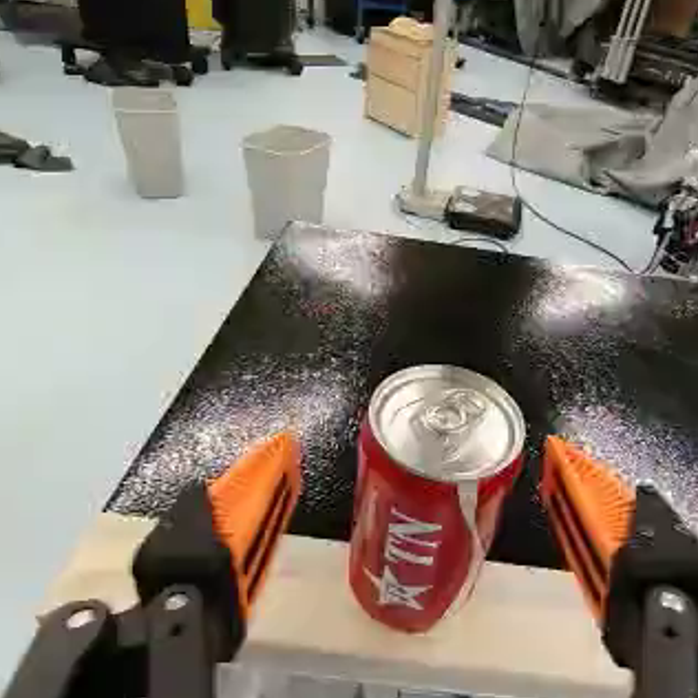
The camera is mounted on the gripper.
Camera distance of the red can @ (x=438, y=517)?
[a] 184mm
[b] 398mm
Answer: [a] 184mm
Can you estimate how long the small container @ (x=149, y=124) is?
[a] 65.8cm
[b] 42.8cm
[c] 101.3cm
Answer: [b] 42.8cm
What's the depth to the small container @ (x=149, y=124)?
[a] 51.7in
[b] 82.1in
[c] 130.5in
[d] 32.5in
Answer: [b] 82.1in
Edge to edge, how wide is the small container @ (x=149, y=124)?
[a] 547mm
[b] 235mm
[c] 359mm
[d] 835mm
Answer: [b] 235mm
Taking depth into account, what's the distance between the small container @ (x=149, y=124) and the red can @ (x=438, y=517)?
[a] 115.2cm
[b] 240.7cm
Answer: [b] 240.7cm
